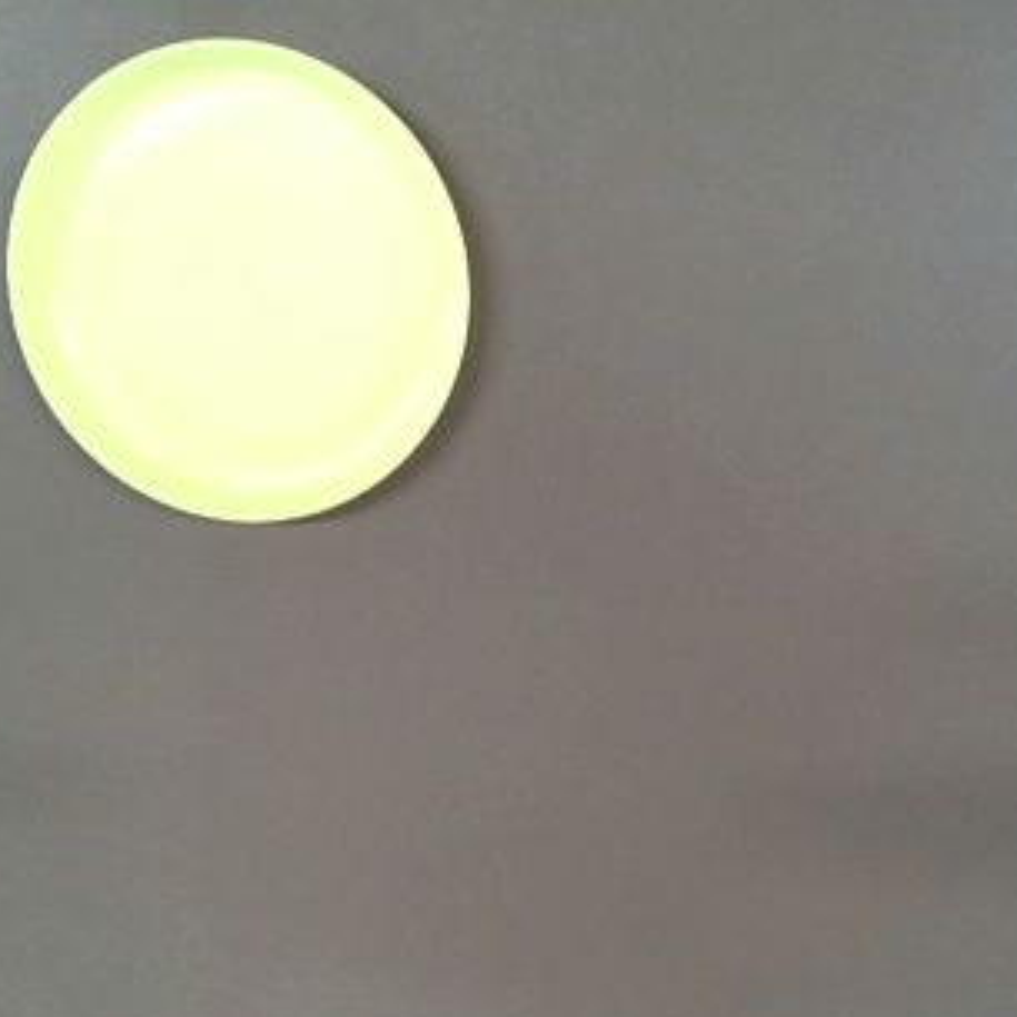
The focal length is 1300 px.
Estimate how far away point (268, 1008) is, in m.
0.64
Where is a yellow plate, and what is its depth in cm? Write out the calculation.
Pixel: (235, 231)
Opposite edges: (238, 41), (238, 518)
Size in the image = 518 - 41 = 477 px
Real size: about 18.5 cm
Distance from the camera = focal length * real size / size in the image = 1300 * 18.5 / 477 = 50.4 cm
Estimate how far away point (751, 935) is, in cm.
62.0
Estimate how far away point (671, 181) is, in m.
0.52
